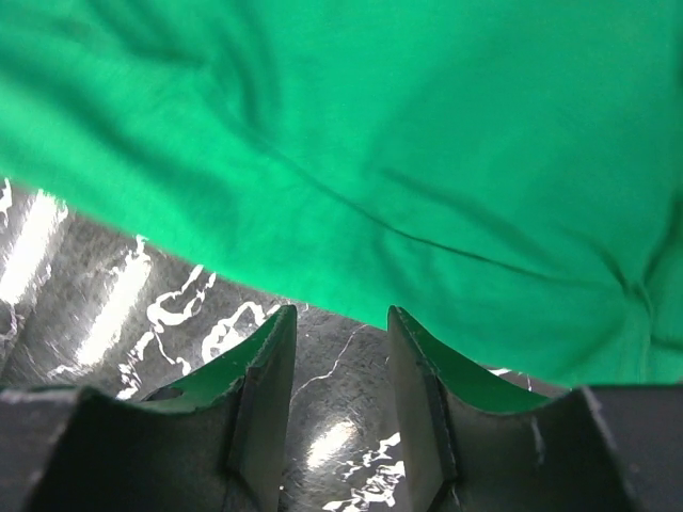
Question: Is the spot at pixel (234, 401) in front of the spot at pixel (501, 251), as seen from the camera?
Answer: yes

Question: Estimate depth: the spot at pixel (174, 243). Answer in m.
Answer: 0.23 metres

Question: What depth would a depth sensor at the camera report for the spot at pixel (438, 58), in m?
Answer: 0.17 metres

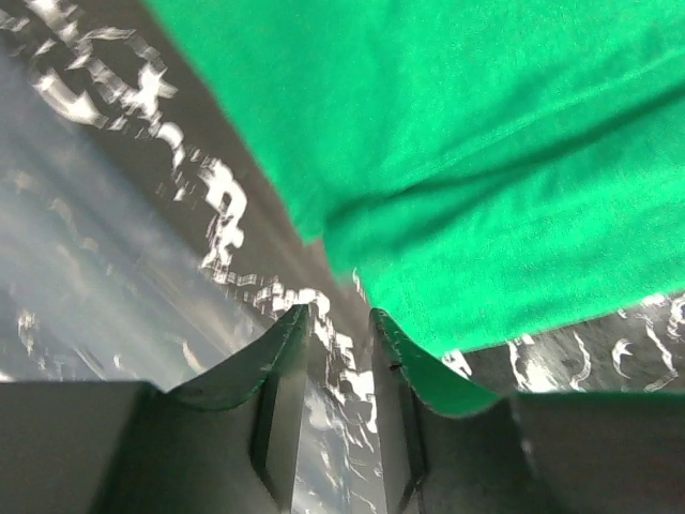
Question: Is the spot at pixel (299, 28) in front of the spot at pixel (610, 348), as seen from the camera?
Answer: yes

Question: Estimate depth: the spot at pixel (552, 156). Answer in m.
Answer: 0.16 metres

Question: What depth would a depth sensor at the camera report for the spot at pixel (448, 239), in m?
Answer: 0.19 metres

